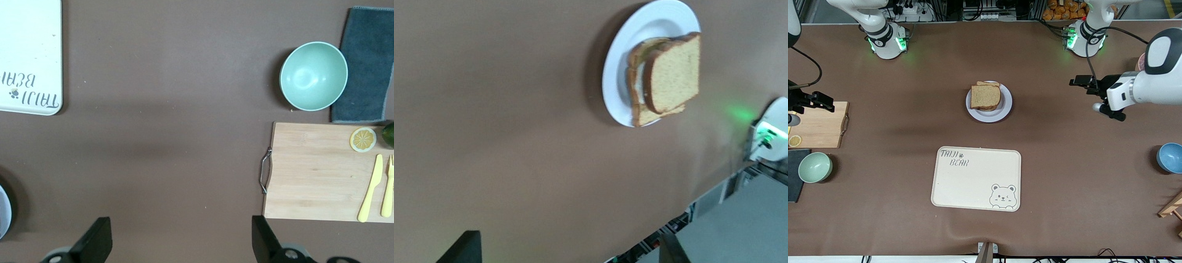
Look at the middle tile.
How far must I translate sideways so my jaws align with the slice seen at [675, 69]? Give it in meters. right: 0.146 m
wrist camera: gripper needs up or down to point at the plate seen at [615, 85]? up
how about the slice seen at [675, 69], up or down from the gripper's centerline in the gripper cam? up
